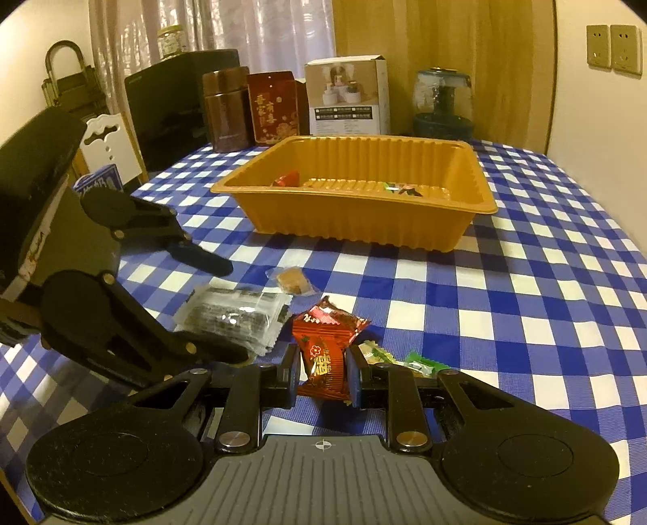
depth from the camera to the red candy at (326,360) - 13.7 centimetres
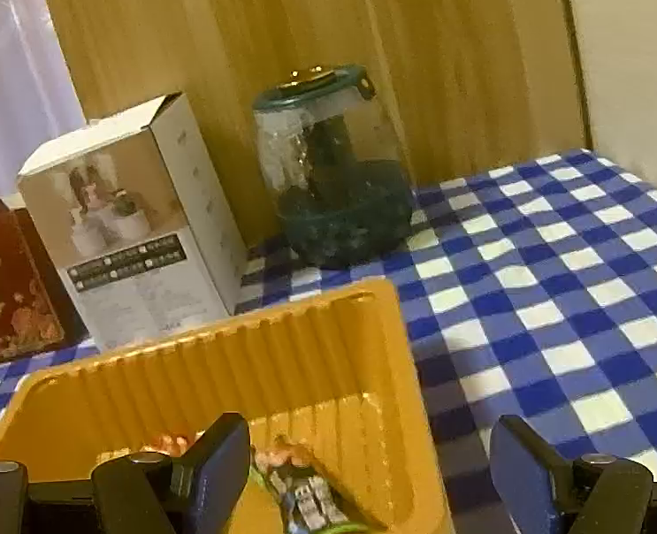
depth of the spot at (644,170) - 59.4 centimetres
